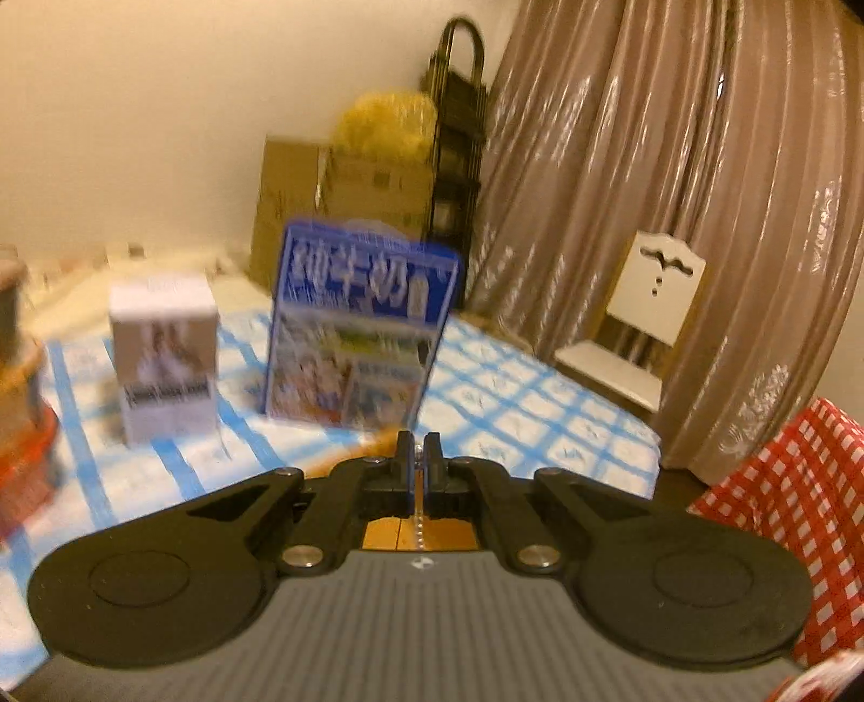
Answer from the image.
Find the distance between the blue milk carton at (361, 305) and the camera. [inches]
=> 19.9 in.
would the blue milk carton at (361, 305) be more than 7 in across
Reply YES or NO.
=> YES.
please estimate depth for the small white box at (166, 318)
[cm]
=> 37.9 cm.
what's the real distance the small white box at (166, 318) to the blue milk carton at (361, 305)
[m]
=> 0.241 m.
